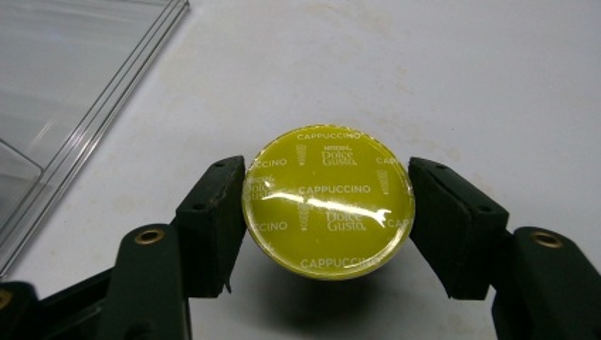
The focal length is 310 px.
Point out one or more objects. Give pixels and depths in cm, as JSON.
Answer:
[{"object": "capsule", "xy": [328, 203], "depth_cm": 8.1}]

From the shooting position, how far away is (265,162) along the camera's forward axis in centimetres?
8.9

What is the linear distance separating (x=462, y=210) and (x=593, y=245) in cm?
10.2

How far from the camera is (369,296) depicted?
0.115 m

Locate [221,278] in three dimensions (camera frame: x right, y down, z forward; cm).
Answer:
(-1.8, 2.6, 7.3)

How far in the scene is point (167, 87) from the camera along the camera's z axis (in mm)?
171

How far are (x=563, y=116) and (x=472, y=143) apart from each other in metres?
0.056

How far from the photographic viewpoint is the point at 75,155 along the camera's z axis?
0.147m

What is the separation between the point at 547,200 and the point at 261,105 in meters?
0.142

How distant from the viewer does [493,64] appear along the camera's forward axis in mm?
181

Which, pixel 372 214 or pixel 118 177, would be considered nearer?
pixel 372 214

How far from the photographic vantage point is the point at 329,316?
0.365 feet

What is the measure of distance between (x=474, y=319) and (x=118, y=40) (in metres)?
0.236

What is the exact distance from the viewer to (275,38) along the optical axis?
19.2cm

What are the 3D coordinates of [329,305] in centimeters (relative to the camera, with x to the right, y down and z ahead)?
(1.1, 5.0, 11.3)

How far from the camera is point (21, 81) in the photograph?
17.3cm

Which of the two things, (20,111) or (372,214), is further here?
(20,111)
